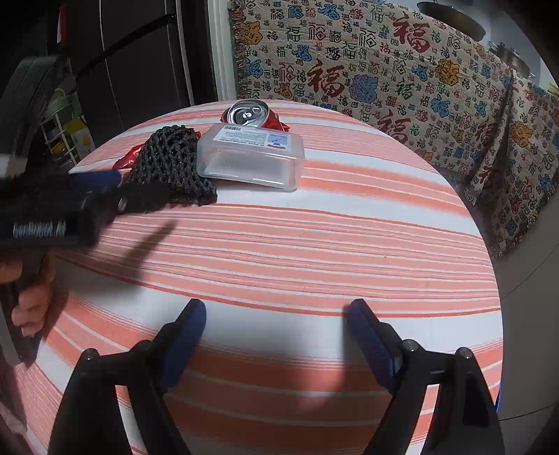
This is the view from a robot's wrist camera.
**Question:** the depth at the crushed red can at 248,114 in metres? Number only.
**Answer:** 0.220

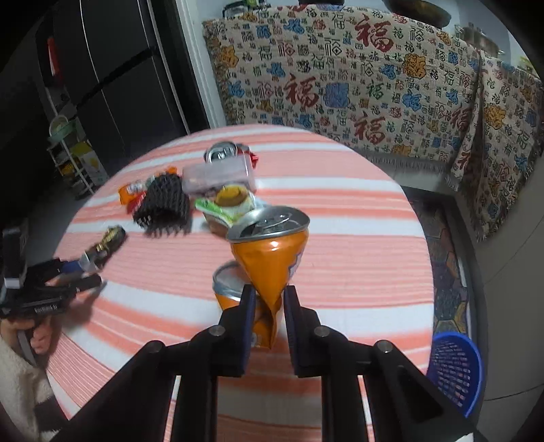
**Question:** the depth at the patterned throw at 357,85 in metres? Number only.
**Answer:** 0.505

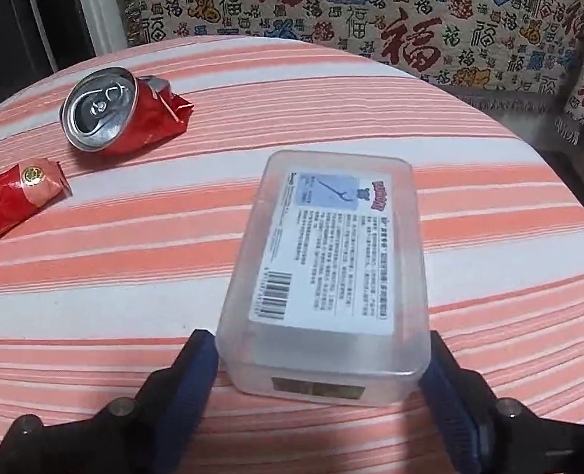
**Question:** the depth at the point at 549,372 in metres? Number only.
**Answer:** 0.107

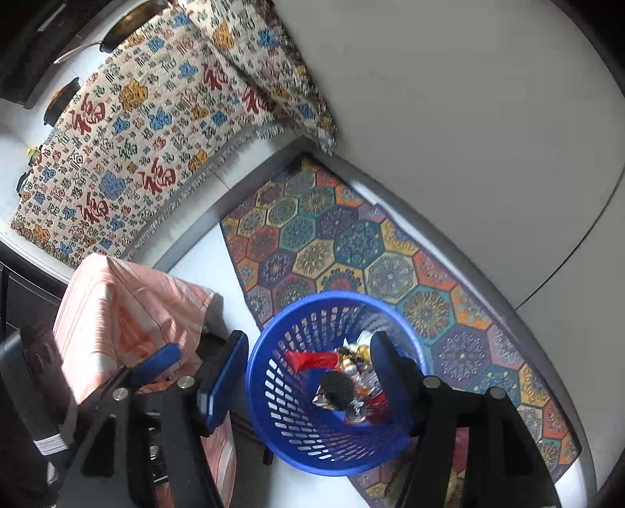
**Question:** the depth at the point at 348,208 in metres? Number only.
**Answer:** 0.768

